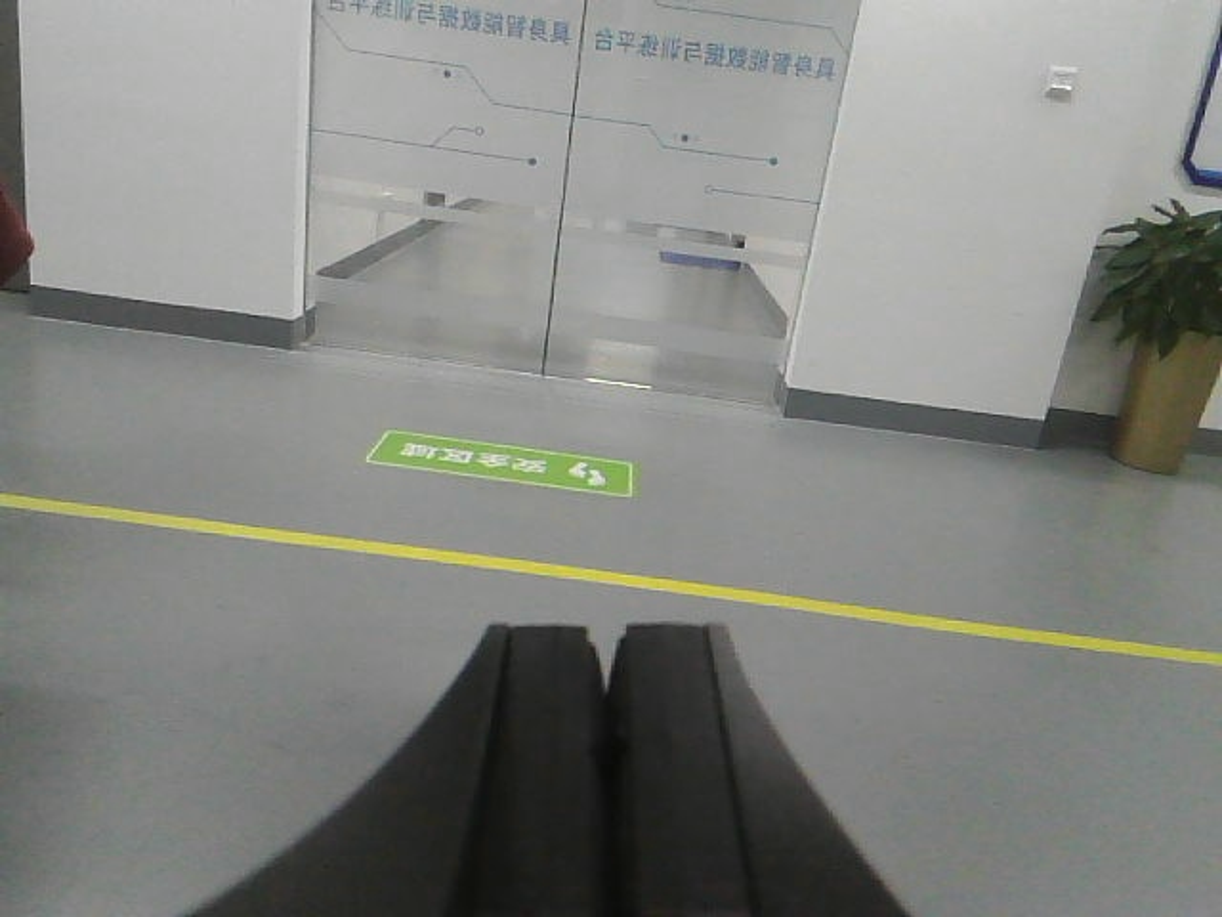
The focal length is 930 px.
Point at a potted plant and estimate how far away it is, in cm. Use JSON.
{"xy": [1165, 276], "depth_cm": 325.8}
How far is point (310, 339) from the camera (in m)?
3.648
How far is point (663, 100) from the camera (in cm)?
332.9
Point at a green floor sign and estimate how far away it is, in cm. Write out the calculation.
Location: (409, 449)
Edge pixels: (377, 445), (632, 480)
Span in the image = √((632 - 377)² + (480 - 445)²) = 257 px
True span ≈ 75.7 cm
Depth = focal length × true span / span in the image = 930 × 75.7 / 257 = 273.9 cm
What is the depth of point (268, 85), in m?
3.313
